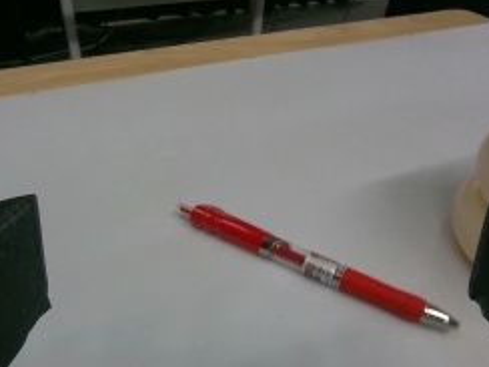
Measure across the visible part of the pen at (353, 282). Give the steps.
Actual size ≈ 14.8 cm
Endpoints: (181, 206), (455, 328)
Apparent size = √((455 - 181)² + (328 - 206)²) = 300 px
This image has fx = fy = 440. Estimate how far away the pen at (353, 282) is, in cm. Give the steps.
Depth = focal length · actual size / apparent size = 440 · 14.8 / 300 = 21.7 cm
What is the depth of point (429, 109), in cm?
35.7
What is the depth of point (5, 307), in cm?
7.5
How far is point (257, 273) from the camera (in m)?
0.222
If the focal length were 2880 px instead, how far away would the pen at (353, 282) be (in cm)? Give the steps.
Depth = focal length · actual size / apparent size = 2880 · 14.8 / 300 = 142.1 cm
